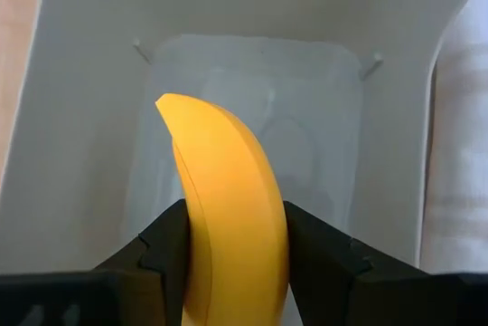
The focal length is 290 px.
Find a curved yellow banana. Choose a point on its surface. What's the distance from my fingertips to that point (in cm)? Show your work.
Where the fingertips would meet: at (240, 217), depth ≈ 11.0 cm
Curved yellow banana: at (239, 263), depth ≈ 7.9 cm
Ahead = object depth − fingertip depth = 7.9 − 11.0 = -3.1 cm
Right of the fingertips ≈ -0.3 cm
Down from the fingertips ≈ 0.7 cm
Straight-line distance = √(ahead² + right² + down²) = √((-3.1)² + (-0.3)² + 0.7²) = 3.2 cm
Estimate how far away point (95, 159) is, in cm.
13.8
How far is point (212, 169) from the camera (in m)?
0.084
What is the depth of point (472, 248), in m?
0.124
